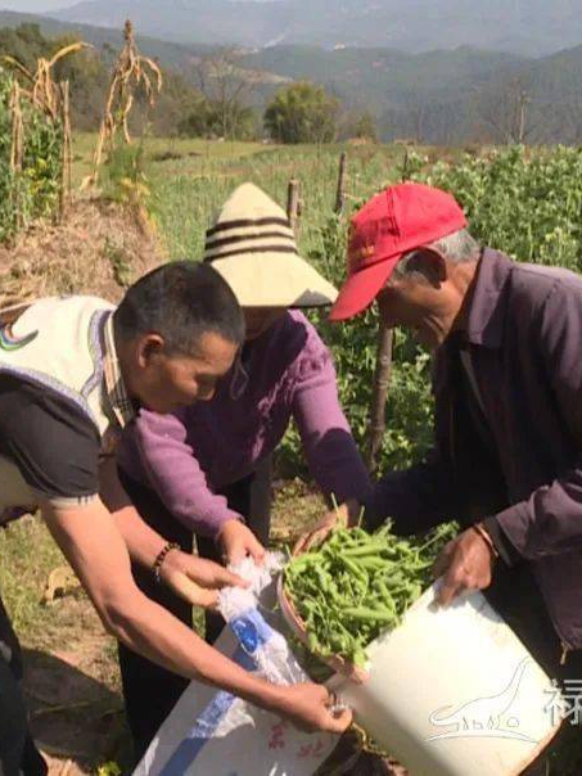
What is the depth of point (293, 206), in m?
6.098
